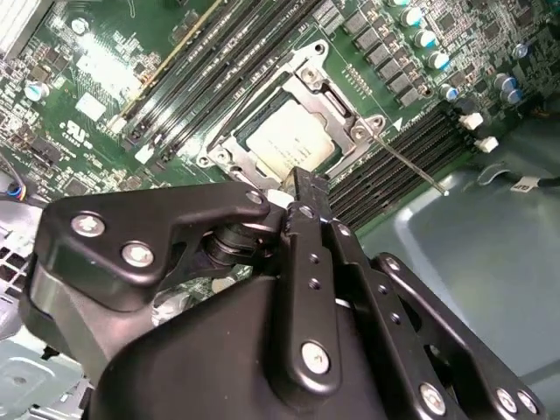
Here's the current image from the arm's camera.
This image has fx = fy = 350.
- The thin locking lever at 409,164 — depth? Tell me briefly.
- 21.7 cm from the camera.
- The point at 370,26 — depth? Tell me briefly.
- 17.7 cm from the camera.
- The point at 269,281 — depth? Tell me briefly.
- 8.7 cm from the camera.
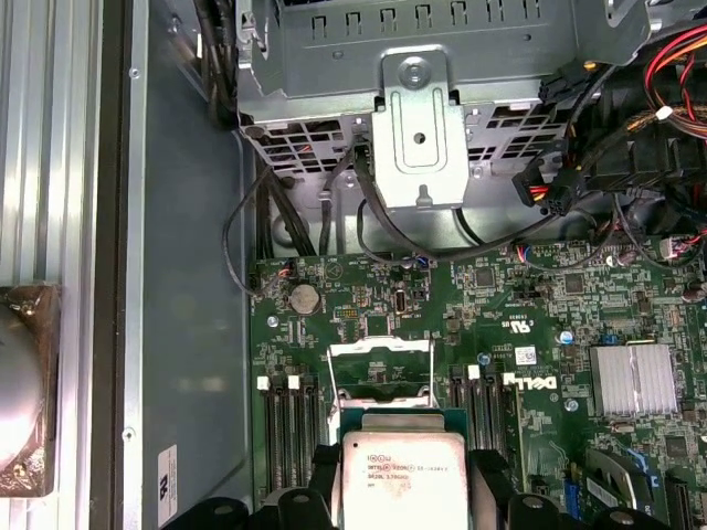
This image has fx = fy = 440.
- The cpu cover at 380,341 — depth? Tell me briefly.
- 29.3 cm from the camera.
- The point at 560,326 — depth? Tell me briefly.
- 28.7 cm from the camera.
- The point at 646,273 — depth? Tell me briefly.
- 28.5 cm from the camera.
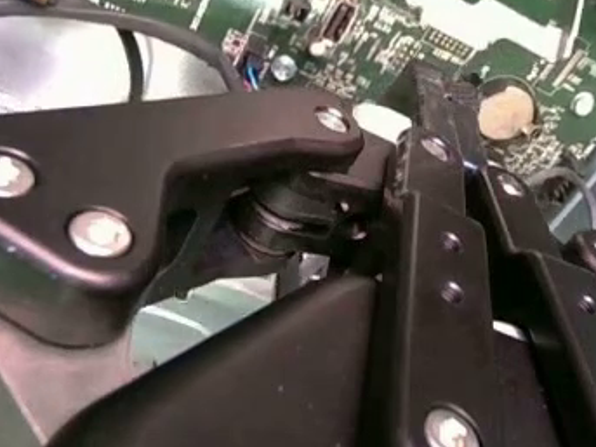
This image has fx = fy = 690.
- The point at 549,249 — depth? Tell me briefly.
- 11.3 cm from the camera.
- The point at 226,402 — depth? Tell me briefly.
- 6.7 cm from the camera.
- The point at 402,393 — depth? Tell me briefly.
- 6.7 cm from the camera.
